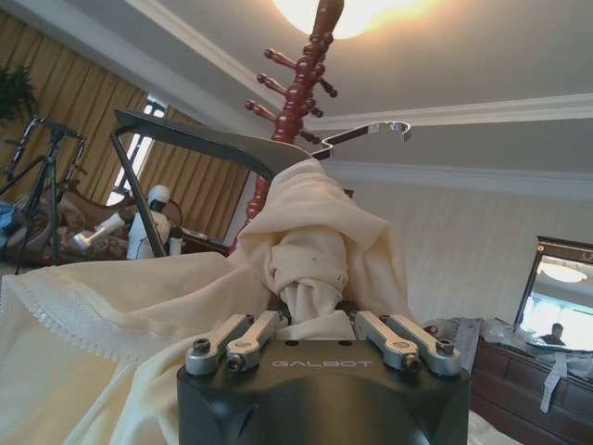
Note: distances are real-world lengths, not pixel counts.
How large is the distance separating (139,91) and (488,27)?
13.661 feet

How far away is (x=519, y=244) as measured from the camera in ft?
10.899

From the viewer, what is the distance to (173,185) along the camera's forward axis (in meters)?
5.083

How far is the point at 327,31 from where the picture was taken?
1098 mm

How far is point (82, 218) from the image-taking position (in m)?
3.677

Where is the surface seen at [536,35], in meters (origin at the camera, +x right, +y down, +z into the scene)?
(1.393, -1.087, 2.057)

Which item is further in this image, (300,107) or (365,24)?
(365,24)

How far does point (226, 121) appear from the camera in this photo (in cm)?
484.9

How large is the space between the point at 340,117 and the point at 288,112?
3218mm

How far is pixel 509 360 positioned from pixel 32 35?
220.55 inches

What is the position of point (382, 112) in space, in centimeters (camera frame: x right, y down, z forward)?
(90.4, -113.8, 365.1)

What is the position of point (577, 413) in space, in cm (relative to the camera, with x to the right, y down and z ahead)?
(183.7, 121.0, 232.5)

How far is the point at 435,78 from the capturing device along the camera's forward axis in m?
2.781

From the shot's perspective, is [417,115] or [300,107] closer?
[300,107]

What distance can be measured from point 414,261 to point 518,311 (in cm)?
113.7

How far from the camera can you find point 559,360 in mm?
2454

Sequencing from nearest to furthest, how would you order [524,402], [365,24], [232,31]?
[365,24] → [524,402] → [232,31]

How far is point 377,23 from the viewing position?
2.426 meters

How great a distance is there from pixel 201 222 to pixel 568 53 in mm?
4574

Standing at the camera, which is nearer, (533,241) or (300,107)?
(300,107)

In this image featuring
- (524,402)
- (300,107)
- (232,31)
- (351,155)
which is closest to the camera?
(300,107)

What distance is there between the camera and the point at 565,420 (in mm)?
2353

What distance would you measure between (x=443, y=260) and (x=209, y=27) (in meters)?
3.232
